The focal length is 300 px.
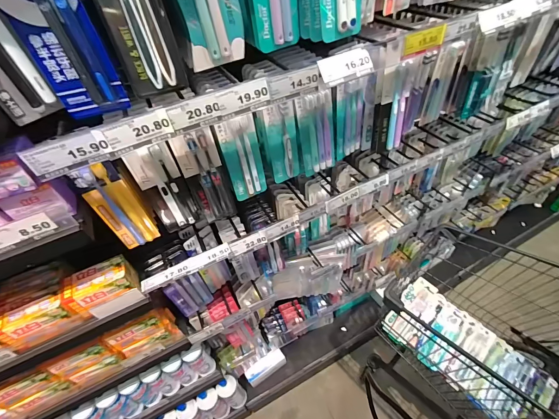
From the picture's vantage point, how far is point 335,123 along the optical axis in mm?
646

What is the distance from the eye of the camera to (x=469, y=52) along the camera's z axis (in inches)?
26.79

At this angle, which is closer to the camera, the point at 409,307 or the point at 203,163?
the point at 203,163

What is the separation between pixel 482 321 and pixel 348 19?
3.635 ft

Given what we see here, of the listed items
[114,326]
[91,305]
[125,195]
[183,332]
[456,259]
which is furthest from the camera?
[456,259]

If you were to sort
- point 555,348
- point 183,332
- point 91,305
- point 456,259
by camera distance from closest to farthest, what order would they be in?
point 91,305
point 183,332
point 555,348
point 456,259

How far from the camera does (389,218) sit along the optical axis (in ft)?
3.405

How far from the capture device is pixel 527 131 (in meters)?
1.116

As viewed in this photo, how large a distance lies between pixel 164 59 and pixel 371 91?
16.56 inches

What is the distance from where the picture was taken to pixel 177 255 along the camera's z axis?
2.224ft

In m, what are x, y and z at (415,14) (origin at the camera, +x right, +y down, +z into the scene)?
(0.300, -0.424, 0.670)

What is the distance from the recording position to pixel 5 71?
367 mm

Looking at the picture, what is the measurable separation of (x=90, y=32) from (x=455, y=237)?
991 mm

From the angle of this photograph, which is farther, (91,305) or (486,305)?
(486,305)

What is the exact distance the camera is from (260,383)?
121.6 centimetres

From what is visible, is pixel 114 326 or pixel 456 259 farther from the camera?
pixel 456 259

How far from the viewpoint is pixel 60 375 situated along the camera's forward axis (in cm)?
64.8

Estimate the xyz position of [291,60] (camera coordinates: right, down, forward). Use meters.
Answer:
(0.025, -0.276, 0.580)

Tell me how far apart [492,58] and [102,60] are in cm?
76.0

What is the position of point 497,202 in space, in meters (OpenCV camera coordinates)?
(1.039, -0.029, 1.385)

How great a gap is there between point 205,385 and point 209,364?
0.341 feet

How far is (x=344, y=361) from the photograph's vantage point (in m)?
1.378

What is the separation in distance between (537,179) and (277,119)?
1548mm
